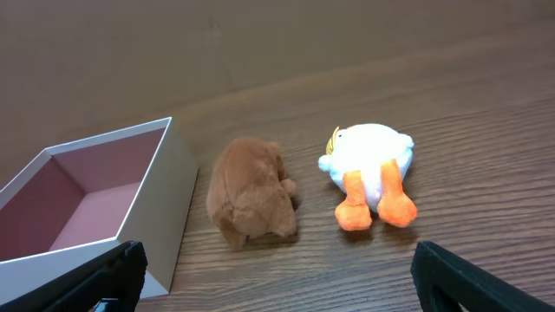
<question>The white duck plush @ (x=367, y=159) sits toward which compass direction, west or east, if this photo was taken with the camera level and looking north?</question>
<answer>East</answer>
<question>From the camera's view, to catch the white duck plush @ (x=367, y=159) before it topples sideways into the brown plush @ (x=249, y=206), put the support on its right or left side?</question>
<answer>Left</answer>
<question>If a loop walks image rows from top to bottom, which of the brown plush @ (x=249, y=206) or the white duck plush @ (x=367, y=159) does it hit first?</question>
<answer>The white duck plush</answer>
